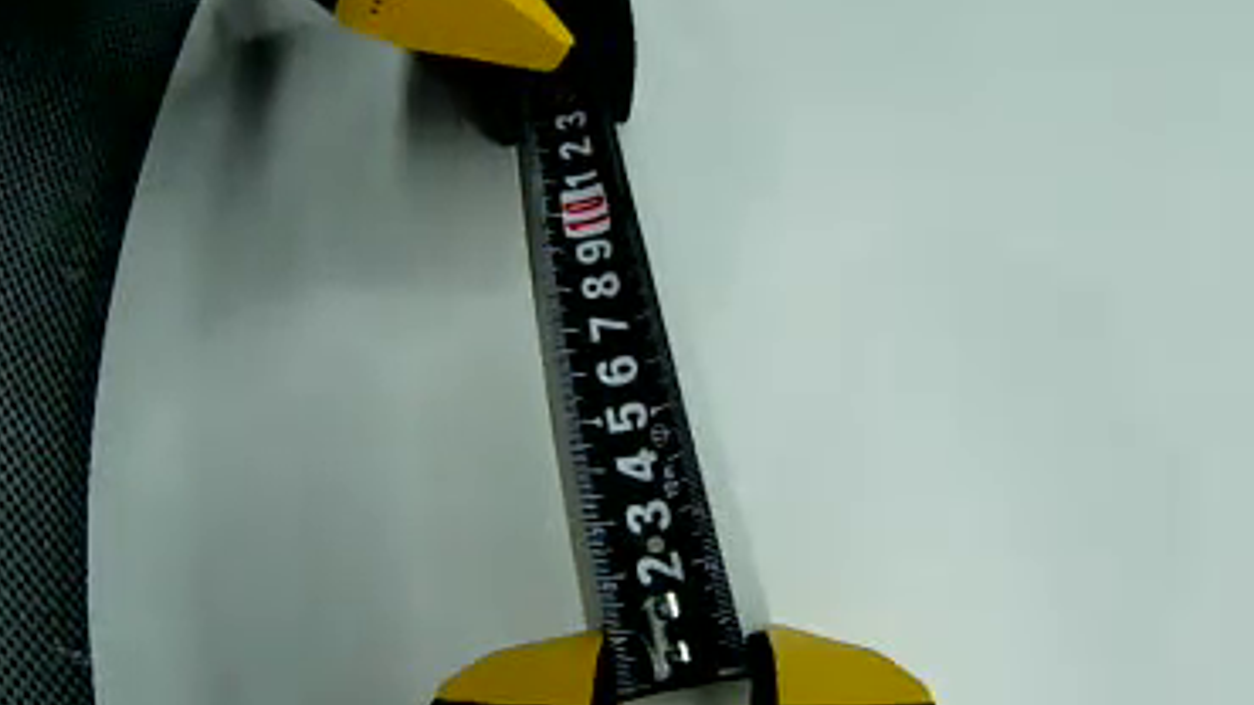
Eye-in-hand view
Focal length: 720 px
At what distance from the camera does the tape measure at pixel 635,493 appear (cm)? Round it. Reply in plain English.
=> The estimated depth of the tape measure at pixel 635,493 from the camera is 12 centimeters.
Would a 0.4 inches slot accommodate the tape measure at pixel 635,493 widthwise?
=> no
